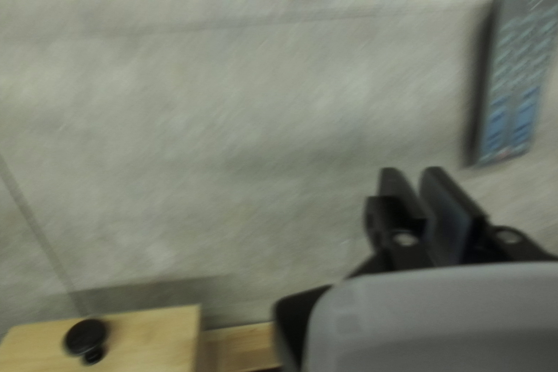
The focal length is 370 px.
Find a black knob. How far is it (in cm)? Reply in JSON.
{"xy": [85, 336], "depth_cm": 28.2}
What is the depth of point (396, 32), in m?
0.281
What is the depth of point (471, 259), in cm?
12.0
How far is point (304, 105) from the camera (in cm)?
31.0
